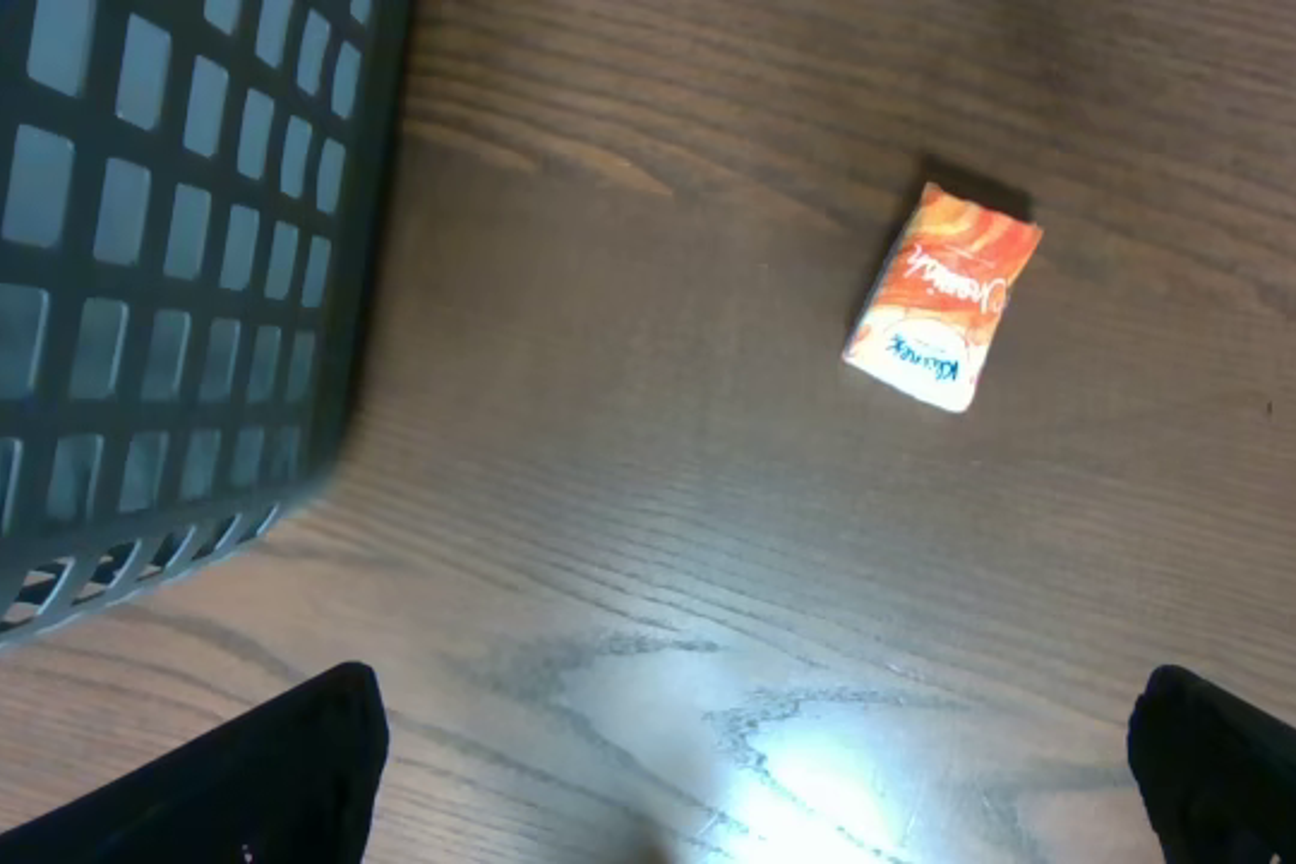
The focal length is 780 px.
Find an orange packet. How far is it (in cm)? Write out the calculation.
Pixel: (966, 248)
Opposite edges: (902, 389), (979, 208)
Apparent span = sqrt((979 - 902)**2 + (389 - 208)**2) = 197 px
Actual span ~ 7.2 cm
Distance = focal length * actual span / apparent span = 780 * 7.2 / 197 = 28.5 cm
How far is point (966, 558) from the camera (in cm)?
32.0
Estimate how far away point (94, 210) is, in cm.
18.8
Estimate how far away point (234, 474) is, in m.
0.263
